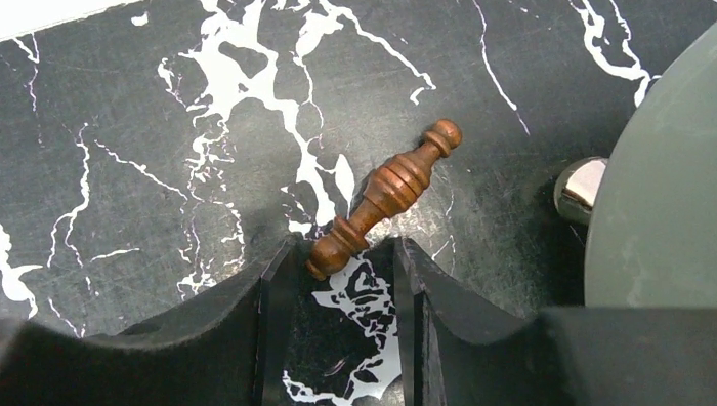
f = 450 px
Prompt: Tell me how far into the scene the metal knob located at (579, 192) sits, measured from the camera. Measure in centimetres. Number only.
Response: 14.4

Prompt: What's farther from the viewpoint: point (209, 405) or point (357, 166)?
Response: point (357, 166)

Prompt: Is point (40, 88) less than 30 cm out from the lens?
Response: yep

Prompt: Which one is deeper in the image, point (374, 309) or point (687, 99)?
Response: point (374, 309)

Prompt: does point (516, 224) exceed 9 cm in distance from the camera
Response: yep

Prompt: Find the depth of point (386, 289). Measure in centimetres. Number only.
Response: 15.7

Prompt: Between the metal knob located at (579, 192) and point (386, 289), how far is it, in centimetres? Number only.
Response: 7.2

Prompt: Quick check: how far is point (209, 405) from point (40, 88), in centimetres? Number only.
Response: 13.8

